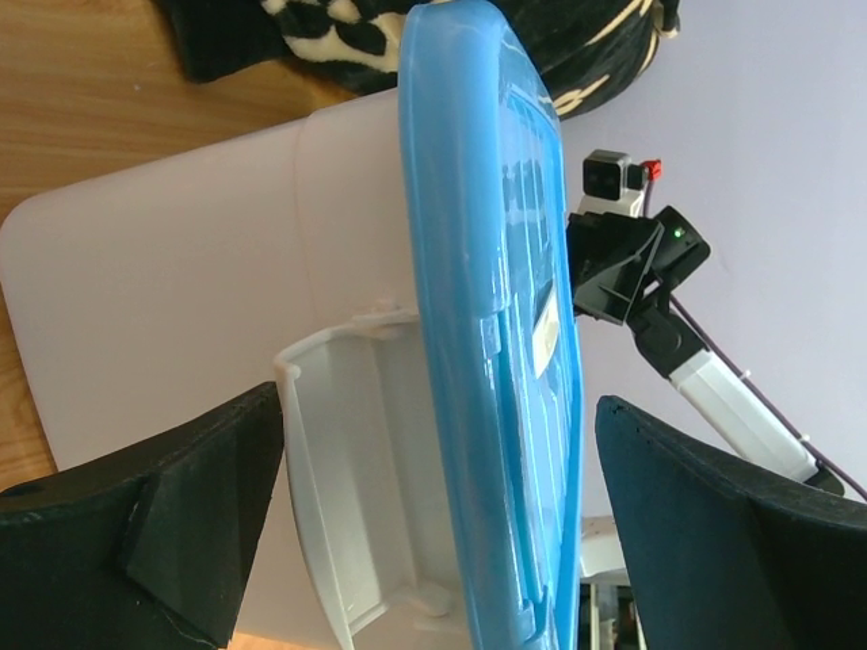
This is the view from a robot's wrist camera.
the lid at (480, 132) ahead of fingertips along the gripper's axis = 0.9 in
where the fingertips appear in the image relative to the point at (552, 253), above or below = below
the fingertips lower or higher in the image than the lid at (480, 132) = lower
